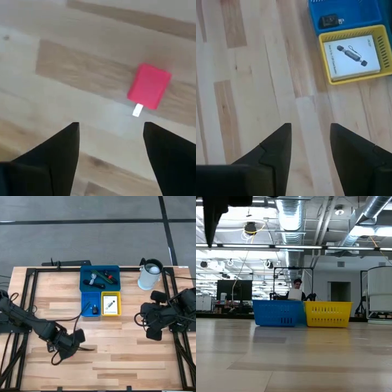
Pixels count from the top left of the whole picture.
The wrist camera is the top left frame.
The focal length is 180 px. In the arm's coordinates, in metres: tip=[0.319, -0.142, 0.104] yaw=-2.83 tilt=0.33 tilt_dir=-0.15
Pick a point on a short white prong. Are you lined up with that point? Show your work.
Short white prong: at (137, 110)
Spot straight below the gripper: (130, 102)
Offset right in the picture ≈ 0.006 m
Offset up in the picture ≈ -0.015 m
Picture right, in the arm's axes = (cos(yaw), sin(yaw)) = (cos(-2.83), sin(-2.83)) = (-0.952, -0.307)
Picture up, in the arm's axes = (-sin(yaw), cos(yaw)) = (0.307, -0.952)
Move = offset right · picture right + offset up · picture up = 0.006 · (-0.952, -0.307) + (-0.015) · (0.307, -0.952) = (-0.010, 0.012) m
Goal = tip + move = (0.319, -0.142) + (-0.010, 0.012) = (0.309, -0.130) m
Length of the move = √((-0.010)² + 0.012²) = 0.016 m
Lined up (within 0.02 m)? 0.016 < 0.02, so yes
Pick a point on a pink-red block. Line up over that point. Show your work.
Pink-red block: at (149, 86)
Spot straight below the gripper: (130, 102)
Offset right in the picture ≈ 0.018 m
Offset up in the picture ≈ 0.018 m
Picture right, in the arm's axes = (cos(yaw), sin(yaw)) = (cos(-2.83), sin(-2.83)) = (-0.952, -0.307)
Picture up, in the arm's axes = (-sin(yaw), cos(yaw)) = (0.307, -0.952)
Move = offset right · picture right + offset up · picture up = 0.018 · (-0.952, -0.307) + 0.018 · (0.307, -0.952) = (-0.012, -0.023) m
Goal = tip + move = (0.319, -0.142) + (-0.012, -0.023) = (0.307, -0.165) m
Length of the move = √((-0.012)² + (-0.023)²) = 0.026 m
Already lined up (within 0.02 m)? 0.026 ≥ 0.02, so no
